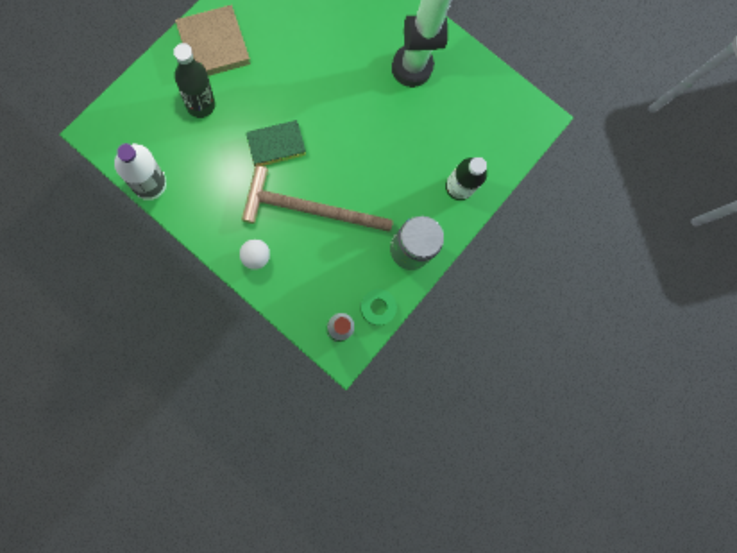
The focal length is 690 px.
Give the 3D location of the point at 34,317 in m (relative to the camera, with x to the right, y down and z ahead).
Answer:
(-0.945, 0.116, 1.918)

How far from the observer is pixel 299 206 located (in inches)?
52.08

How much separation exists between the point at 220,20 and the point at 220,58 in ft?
0.272

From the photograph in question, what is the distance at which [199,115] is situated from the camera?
4.384 feet

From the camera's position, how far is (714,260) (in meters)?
2.161

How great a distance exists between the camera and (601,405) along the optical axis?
2060 millimetres

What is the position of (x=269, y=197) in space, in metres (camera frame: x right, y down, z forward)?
(-0.193, -0.153, 1.317)

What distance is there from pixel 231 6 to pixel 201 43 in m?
0.103

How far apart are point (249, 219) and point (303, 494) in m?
0.944

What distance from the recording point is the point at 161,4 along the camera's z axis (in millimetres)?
2089

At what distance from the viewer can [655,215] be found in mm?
2162

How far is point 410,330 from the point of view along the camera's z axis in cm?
203.0

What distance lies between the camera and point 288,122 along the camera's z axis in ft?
4.402

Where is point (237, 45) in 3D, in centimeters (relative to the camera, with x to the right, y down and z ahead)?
(-26.6, -46.6, 135.0)

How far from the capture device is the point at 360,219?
4.367 feet
